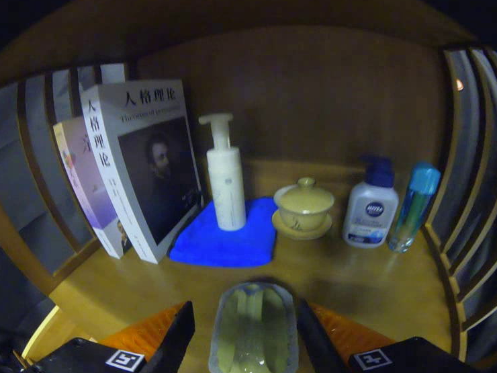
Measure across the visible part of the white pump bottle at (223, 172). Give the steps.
Physical size ≈ 4.3 cm
Edge pixels: (208, 175), (241, 169)
Size in the image = √((241 - 208)² + (175 - 169)²) = 34 px
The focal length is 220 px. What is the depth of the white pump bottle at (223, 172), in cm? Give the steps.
Depth = focal length × physical size / size in the image = 220 × 4.3 / 34 = 27.8 cm
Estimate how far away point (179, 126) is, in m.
0.294
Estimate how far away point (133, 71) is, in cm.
28.7
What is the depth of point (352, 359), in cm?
6.5
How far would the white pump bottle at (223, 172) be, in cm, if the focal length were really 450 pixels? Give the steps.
Depth = focal length × physical size / size in the image = 450 × 4.3 / 34 = 56.9 cm
